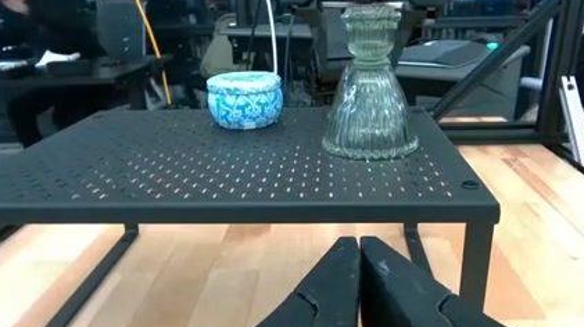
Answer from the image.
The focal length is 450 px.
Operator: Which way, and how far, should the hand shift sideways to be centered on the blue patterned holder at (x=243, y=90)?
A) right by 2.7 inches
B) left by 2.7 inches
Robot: B)
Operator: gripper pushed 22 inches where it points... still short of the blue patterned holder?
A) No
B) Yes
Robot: A)
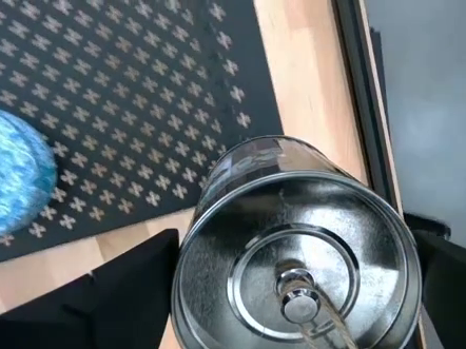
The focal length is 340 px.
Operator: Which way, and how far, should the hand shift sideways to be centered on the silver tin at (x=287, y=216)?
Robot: Left by 0.2 inches
